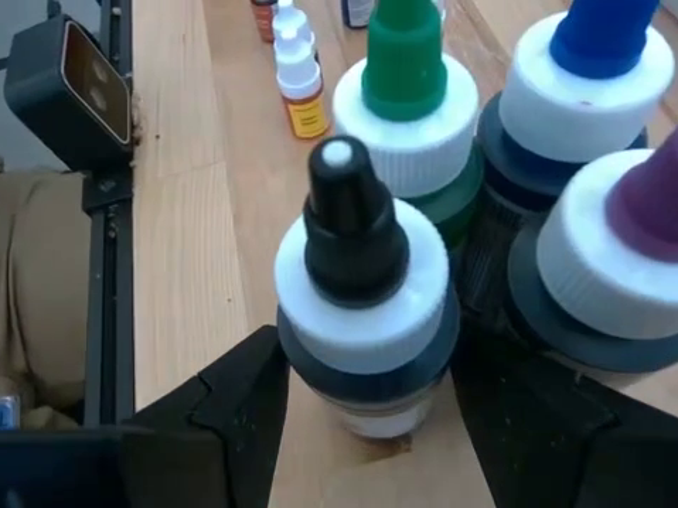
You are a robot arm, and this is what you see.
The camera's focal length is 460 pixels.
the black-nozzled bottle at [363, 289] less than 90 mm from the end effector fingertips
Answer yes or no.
yes
